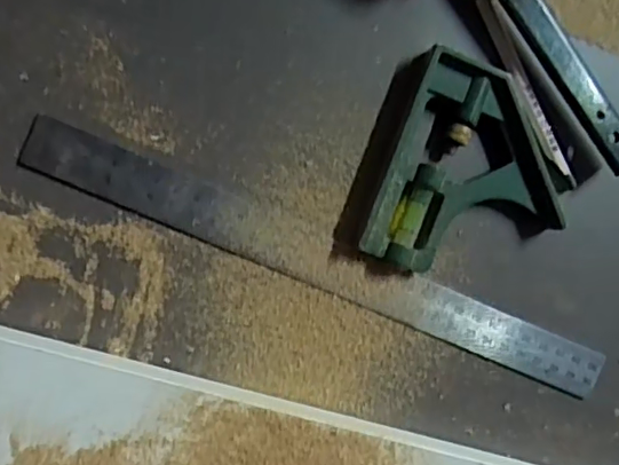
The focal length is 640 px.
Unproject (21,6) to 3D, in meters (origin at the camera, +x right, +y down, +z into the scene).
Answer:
(-0.129, -0.101, 0.289)

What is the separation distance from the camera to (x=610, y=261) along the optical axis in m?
0.336

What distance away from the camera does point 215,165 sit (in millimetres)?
304

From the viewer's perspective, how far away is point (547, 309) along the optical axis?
33.2 cm

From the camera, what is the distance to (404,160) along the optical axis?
30.5cm

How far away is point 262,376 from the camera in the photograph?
0.313m

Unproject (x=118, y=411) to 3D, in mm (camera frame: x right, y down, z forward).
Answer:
(-86, 81, 284)

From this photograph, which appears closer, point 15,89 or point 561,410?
point 15,89

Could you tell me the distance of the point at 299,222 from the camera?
0.311 metres

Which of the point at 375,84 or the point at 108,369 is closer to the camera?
the point at 108,369

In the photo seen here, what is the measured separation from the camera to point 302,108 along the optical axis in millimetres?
309

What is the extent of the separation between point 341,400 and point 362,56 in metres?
0.170

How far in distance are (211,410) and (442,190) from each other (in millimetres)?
151

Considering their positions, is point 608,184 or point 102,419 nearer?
point 102,419

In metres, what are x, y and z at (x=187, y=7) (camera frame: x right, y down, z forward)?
(-0.057, -0.104, 0.300)

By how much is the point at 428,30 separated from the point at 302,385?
186 mm

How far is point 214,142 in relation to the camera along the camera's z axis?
0.305m

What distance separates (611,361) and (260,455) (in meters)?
0.192

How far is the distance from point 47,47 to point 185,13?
0.212 ft

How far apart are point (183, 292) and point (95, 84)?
105 mm

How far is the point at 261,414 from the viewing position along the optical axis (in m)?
0.294
